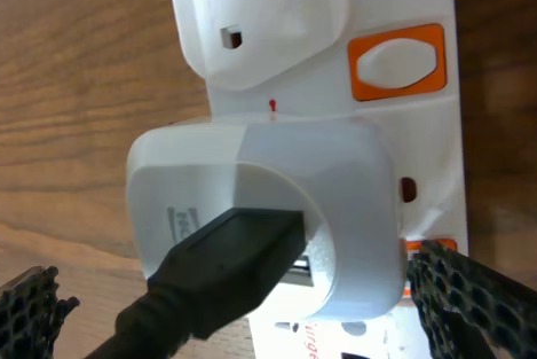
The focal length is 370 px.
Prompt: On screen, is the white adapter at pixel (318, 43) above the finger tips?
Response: yes

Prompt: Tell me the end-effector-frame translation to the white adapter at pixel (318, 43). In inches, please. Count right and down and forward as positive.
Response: [1.0, -2.2, 0.9]

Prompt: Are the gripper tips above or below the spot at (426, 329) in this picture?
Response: above

